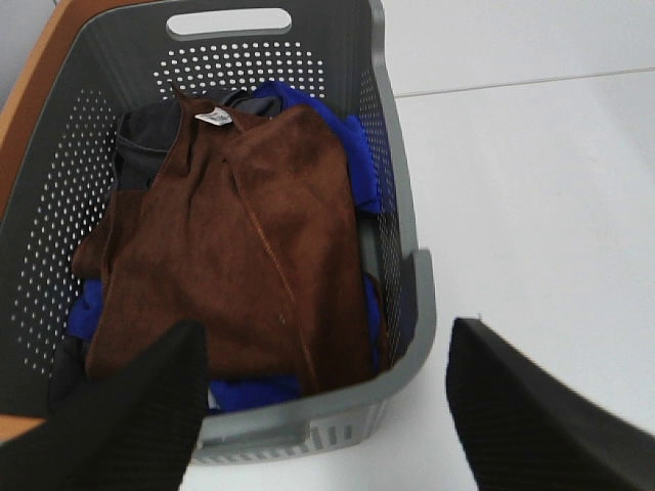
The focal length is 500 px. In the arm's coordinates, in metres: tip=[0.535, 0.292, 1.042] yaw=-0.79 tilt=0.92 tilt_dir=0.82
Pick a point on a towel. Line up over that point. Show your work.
Towel: pixel (246, 234)
Where the gripper would land: (336, 482)
Gap right in the image ~ -0.065 m
Gap up in the image ~ 0.153 m
Image right, in the arm's axes = (cos(yaw), sin(yaw)) = (cos(-0.79), sin(-0.79)) = (0.704, -0.710)
Image up, in the arm's axes = (-sin(yaw), cos(yaw)) = (0.710, 0.704)
Move = gap right * image right + gap up * image up = -0.065 * (0.704, -0.710) + 0.153 * (0.710, 0.704) = (0.063, 0.154) m
New position = tip + move = (0.535, 0.292) + (0.063, 0.154) = (0.598, 0.446) m
Distance to move = sqrt(0.063**2 + 0.154**2) = 0.166 m
Already lined up (within 0.02 m)? 0.166 >= 0.02, so no
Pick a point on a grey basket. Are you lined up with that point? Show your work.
Grey basket: pixel (404, 205)
Where the gripper would land: (336, 482)
Gap right in the image ~ 0.045 m
Gap up in the image ~ 0.141 m
Image right, in the arm's axes = (cos(yaw), sin(yaw)) = (cos(-0.79), sin(-0.79)) = (0.704, -0.710)
Image up, in the arm's axes = (-sin(yaw), cos(yaw)) = (0.710, 0.704)
Move = gap right * image right + gap up * image up = 0.045 * (0.704, -0.710) + 0.141 * (0.710, 0.704) = (0.132, 0.067) m
New position = tip + move = (0.535, 0.292) + (0.132, 0.067) = (0.667, 0.359) m
Distance to move = sqrt(0.132**2 + 0.067**2) = 0.148 m
Lined up (within 0.02 m)? 0.148 >= 0.02, so no
